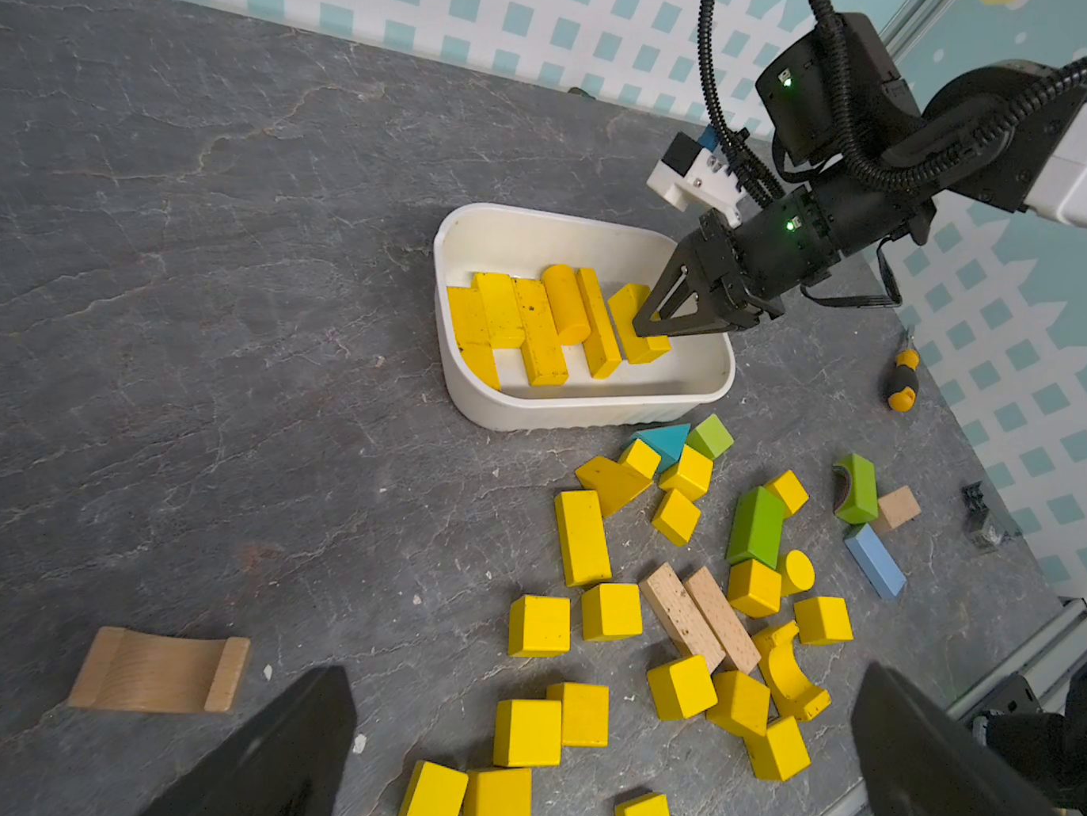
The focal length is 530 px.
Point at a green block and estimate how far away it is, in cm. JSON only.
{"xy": [758, 514], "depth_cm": 43.9}
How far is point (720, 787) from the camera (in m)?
0.355
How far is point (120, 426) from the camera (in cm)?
29.4
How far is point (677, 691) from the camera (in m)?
0.341
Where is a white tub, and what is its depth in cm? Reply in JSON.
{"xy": [488, 237], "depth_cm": 41.3}
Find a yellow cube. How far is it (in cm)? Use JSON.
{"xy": [435, 791], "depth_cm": 26.5}
